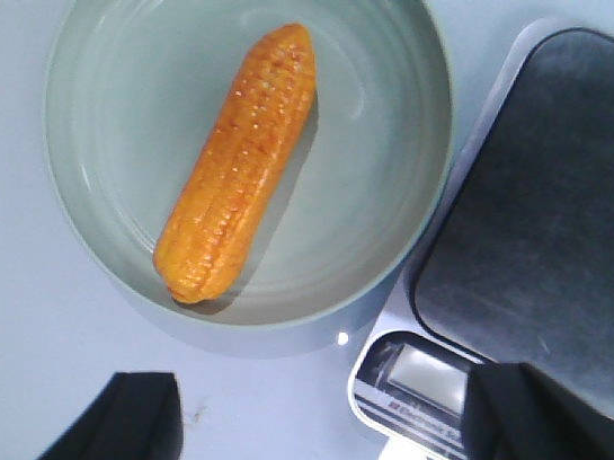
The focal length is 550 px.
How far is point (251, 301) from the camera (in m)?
0.279
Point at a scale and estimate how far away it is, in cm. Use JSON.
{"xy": [539, 265], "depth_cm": 23.8}
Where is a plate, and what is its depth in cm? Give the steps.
Position in the image: (143, 70)
Opposite edges: (50, 162), (447, 162)
Span in the image = 447 - 50 = 397 px
Real span ≈ 19.1 cm
Distance = focal length * real span / span in the image = 550 * 19.1 / 397 = 26.5 cm
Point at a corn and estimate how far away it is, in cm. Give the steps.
Position in the image: (207, 236)
Opposite edges: (179, 301), (303, 26)
Span in the image = sqrt((303 - 179)^2 + (301 - 26)^2) = 302 px
Real span ≈ 13.8 cm
Distance = focal length * real span / span in the image = 550 * 13.8 / 302 = 25.1 cm
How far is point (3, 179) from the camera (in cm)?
31.0
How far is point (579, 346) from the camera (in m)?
0.239
